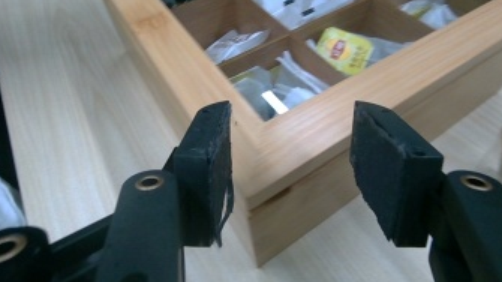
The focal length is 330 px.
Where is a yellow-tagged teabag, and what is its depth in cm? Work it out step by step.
Location: (343, 48)
Endpoints: (319, 39), (367, 61)
Span in pixels = √((367 − 319)² + (61 − 39)²) = 53 px
Physical span ≈ 3.2 cm
Depth = focal length × physical span / span in pixels = 330 × 3.2 / 53 = 19.9 cm
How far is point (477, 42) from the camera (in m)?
0.164
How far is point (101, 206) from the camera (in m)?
0.210
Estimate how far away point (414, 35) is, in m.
0.202
